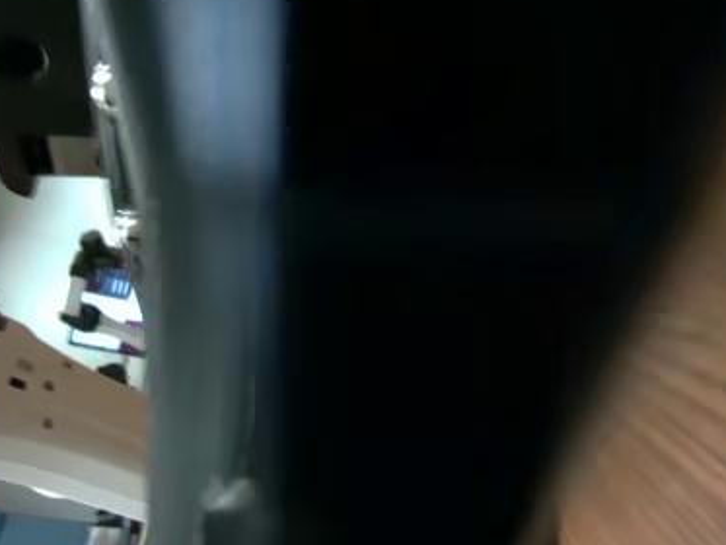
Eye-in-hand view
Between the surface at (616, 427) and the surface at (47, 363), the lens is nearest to the surface at (47, 363).
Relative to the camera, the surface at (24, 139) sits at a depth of 10.6 cm.
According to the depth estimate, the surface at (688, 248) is 34.2 cm from the camera.
